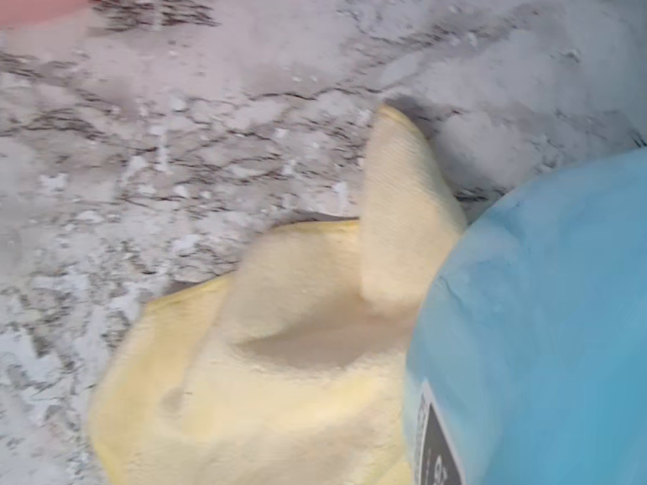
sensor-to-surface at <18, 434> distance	383 millimetres
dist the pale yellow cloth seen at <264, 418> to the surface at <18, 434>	158 millimetres
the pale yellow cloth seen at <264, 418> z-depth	310 millimetres
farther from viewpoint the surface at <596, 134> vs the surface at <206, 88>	the surface at <206, 88>
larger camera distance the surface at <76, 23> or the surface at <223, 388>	the surface at <76, 23>
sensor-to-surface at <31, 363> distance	382 millimetres
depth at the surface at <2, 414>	385 millimetres
